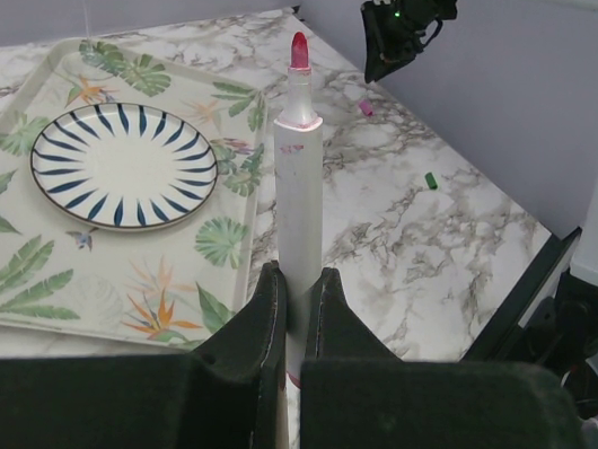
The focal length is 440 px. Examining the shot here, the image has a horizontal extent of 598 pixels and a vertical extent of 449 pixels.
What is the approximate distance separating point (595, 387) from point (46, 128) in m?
0.77

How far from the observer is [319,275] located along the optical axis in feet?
0.43

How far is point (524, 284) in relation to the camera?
645 mm

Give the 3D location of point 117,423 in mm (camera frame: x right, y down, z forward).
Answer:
(-13, 14, 33)

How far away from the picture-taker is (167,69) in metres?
0.69

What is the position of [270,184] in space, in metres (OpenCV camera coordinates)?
(-0.039, -0.055, 0.613)

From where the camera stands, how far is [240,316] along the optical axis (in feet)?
0.33

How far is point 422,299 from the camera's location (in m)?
0.57

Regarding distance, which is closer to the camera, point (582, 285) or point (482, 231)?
point (582, 285)

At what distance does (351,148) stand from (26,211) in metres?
0.46

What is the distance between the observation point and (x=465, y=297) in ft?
1.95

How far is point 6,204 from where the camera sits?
47.4 centimetres

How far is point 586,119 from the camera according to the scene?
2.233 ft

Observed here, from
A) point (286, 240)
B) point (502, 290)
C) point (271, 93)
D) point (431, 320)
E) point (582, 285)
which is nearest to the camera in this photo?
point (286, 240)

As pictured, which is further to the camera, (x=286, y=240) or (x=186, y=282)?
(x=186, y=282)

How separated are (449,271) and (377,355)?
576mm

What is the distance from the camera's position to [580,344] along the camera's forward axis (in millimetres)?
491

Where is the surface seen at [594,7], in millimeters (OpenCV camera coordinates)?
(291, -214, 413)

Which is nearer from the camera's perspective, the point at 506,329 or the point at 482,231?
the point at 506,329

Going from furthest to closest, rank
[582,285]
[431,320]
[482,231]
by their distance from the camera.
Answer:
[482,231]
[431,320]
[582,285]

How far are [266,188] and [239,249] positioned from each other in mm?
115

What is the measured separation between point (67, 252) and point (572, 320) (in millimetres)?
557

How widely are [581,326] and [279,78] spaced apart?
596 mm
